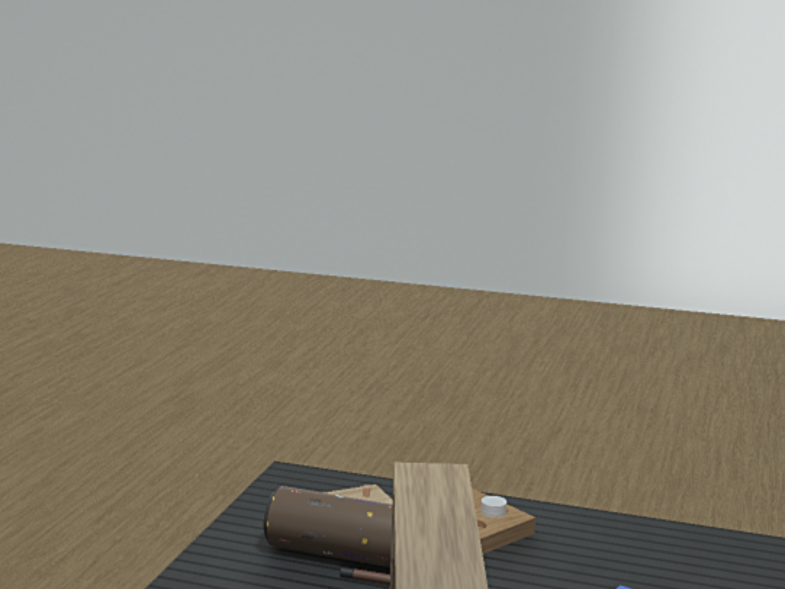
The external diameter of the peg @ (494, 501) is 23 millimeters.
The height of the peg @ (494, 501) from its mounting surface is 11 millimeters.
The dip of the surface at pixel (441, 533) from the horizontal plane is 0 degrees.
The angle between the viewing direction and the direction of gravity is 75 degrees.
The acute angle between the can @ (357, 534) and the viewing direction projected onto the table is 73 degrees.
